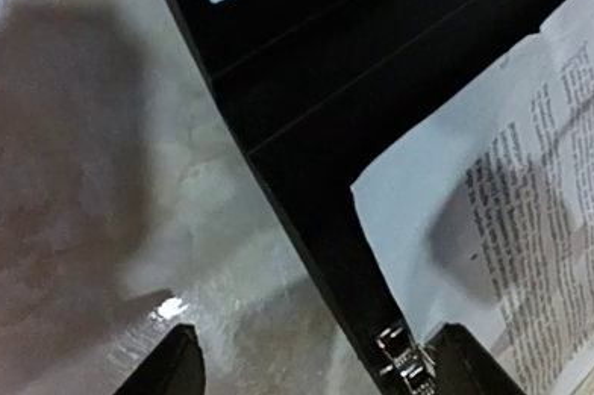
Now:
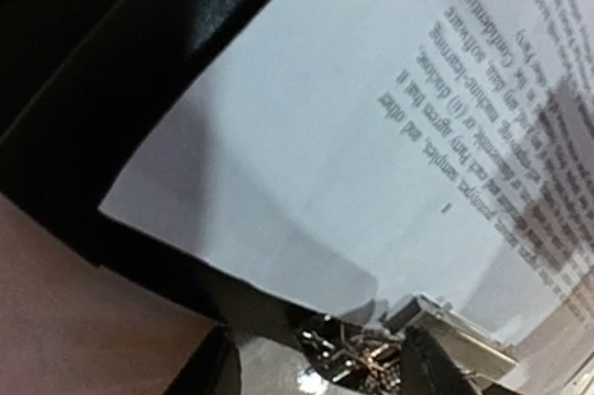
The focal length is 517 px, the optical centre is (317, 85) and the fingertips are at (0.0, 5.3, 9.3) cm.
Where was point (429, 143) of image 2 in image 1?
[476, 207]
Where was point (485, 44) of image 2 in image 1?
[513, 155]
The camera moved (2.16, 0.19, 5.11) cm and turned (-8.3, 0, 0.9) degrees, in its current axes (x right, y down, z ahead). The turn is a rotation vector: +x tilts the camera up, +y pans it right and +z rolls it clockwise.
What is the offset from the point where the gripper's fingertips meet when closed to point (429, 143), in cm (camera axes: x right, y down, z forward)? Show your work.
Match in image 1: (476, 207)
Lens distortion: too large to triangulate
Depth by eye ~ 9.6 cm
Right of the camera = (x - centre x) * depth / focal length = (429 - 317) * 9.6 / 517 = 2.1 cm
Down from the camera = (y - centre y) * depth / focal length = (143 - 85) * 9.6 / 517 = 1.1 cm
Offset = (right, down, depth) - fingertips = (2.1, 1.1, 9.6) - (0.0, 5.3, 9.3) = (2.1, -4.2, 0.3) cm
Would the fingertips close on that exact spot? no
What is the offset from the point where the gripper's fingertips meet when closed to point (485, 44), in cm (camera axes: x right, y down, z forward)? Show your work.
Match in image 1: (513, 155)
Lens distortion: too large to triangulate
Depth by eye ~ 9.9 cm
Right of the camera = (x - centre x) * depth / focal length = (485 - 317) * 9.9 / 517 = 3.2 cm
Down from the camera = (y - centre y) * depth / focal length = (44 - 85) * 9.9 / 517 = -0.8 cm
Offset = (right, down, depth) - fingertips = (3.2, -0.8, 9.9) - (0.0, 5.3, 9.3) = (3.2, -6.1, 0.6) cm
Would the fingertips close on that exact spot? no
